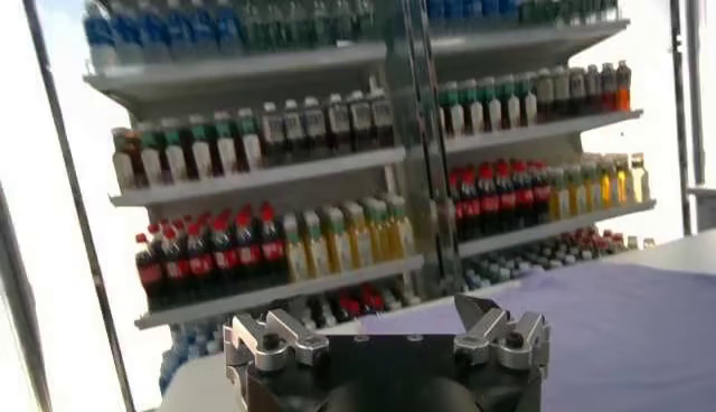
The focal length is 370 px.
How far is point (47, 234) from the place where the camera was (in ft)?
3.41

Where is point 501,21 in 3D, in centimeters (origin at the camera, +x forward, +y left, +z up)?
(91.5, -35.9, 47.4)

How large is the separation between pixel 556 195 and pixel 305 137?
66.3 cm

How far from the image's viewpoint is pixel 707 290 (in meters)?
0.48

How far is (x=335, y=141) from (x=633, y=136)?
4.154 feet

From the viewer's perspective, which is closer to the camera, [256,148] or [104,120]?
[256,148]

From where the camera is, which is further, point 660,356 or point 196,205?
point 196,205

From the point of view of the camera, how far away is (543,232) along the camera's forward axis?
0.94 meters

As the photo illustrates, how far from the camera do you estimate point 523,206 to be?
957mm

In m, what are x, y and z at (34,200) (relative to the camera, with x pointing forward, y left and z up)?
(1.011, 0.897, 0.031)

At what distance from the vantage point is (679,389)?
33.3 cm

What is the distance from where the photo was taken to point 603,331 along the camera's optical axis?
42.9 cm

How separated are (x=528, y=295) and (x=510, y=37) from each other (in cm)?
67.6

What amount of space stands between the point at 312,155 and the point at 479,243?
0.45 m

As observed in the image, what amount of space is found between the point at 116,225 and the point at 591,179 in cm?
131.2

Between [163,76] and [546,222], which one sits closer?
[163,76]

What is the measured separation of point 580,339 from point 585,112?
2.656 feet

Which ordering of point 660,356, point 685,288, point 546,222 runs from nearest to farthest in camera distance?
1. point 660,356
2. point 685,288
3. point 546,222

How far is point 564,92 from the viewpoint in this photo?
97.2 cm

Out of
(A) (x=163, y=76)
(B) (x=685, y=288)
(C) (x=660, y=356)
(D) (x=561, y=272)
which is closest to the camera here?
(C) (x=660, y=356)

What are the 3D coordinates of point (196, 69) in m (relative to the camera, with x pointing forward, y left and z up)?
(0.792, 0.349, 0.306)

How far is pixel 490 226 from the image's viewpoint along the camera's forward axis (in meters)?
0.94

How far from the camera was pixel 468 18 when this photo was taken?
2.929 feet
